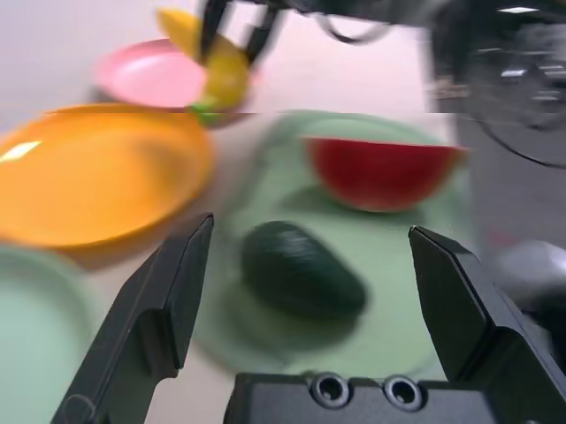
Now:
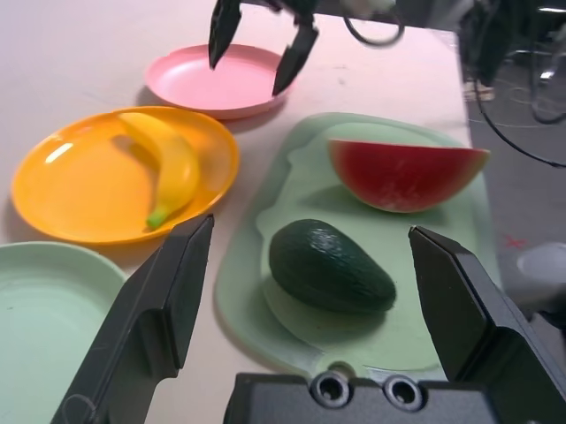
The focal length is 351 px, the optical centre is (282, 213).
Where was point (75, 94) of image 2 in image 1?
[37, 89]
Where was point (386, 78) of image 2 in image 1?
[363, 74]
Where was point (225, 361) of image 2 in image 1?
[193, 374]
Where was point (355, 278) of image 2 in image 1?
[329, 283]
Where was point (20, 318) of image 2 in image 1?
out of view
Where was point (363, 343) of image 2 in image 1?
[339, 350]
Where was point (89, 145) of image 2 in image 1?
[51, 144]
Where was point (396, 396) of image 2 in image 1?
on the gripper
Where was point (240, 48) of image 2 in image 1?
hidden
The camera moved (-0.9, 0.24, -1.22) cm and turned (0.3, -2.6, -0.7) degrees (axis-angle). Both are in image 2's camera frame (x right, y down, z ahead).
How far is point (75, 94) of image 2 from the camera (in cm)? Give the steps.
Match in image 1: (37, 89)
Lens distortion: small
With the camera's turn undone = (37, 89) rotated by (-0.3, 2.6, 0.7) degrees = (62, 92)
Parallax in x = 62 − 75 = -13 px
Pixels from centre = 62 − 282 = -220 px
Depth = (focal length × move right − pixels from centre × move ahead) / parallax = (351 × (-0.9) − (-220) × (-1.22)) / (-13) = (-315.9 − 268.4) / (-13) = -584.3 / (-13) = 44.9 cm
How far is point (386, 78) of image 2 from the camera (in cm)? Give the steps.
Match in image 1: (363, 74)
Lens distortion: small
With the camera's turn undone = (363, 74) rotated by (-0.3, 2.6, 0.7) degrees = (381, 76)
Parallax in x = 381 − 386 = -5 px, too small to triangulate
Depth by eye ≈ 51.9 cm
